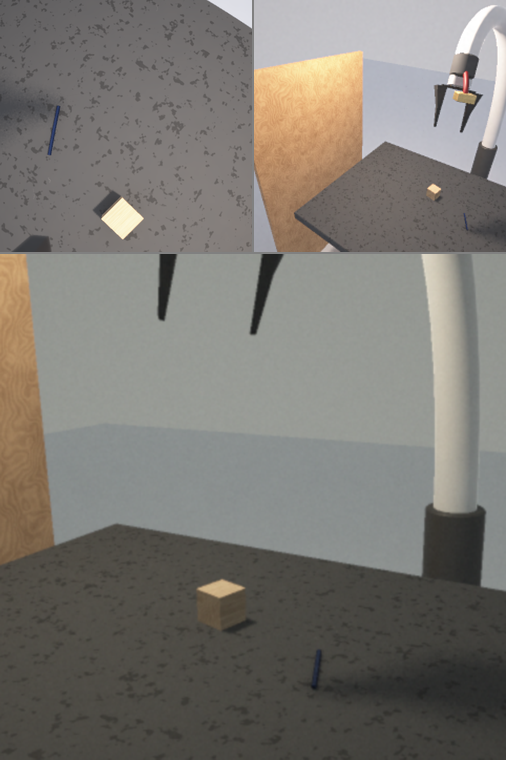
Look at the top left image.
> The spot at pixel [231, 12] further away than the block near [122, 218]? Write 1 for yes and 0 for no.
1
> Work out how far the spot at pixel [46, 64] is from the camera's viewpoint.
40.7 centimeters from the camera.
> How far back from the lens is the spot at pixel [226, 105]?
Looks like 41.0 centimeters.
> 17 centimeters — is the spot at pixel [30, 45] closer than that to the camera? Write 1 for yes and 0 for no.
0
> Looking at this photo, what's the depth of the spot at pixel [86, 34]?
I'd estimate 41.7 centimeters.
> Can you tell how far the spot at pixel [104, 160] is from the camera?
That's 38.9 centimeters.
